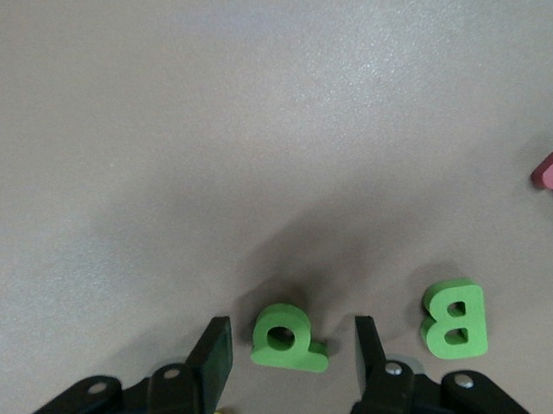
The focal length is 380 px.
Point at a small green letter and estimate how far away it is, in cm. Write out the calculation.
Pixel: (454, 326)
Endpoints: (449, 280), (456, 358)
Apparent size = √((456 - 449)² + (358 - 280)²) = 78 px
Actual size ≈ 3.2 cm
Distance from the camera = focal length · actual size / apparent size = 380 · 3.2 / 78 = 15.6 cm
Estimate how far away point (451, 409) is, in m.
0.101
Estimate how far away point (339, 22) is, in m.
0.145
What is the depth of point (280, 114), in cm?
15.0
